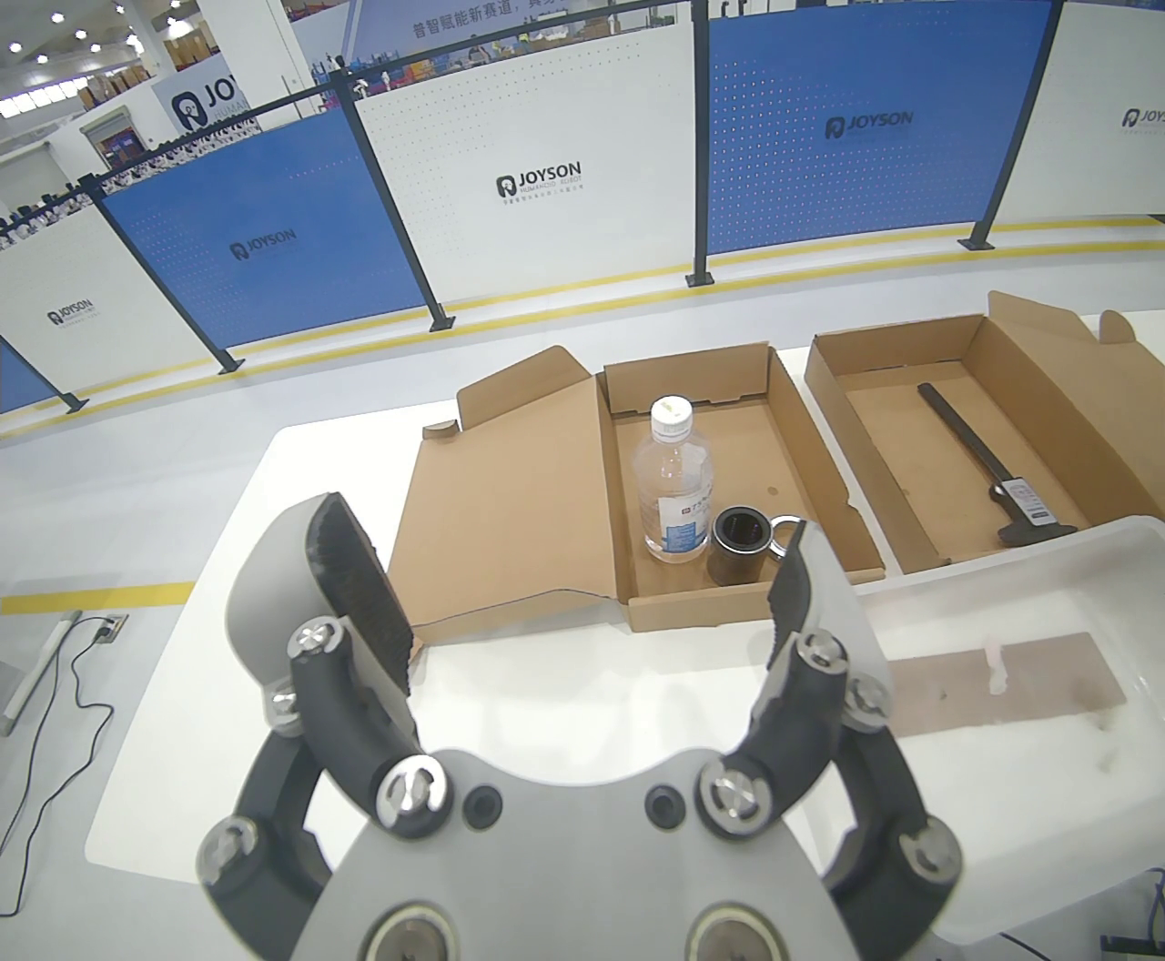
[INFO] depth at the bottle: 0.345 meters.
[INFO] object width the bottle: 0.061 meters.
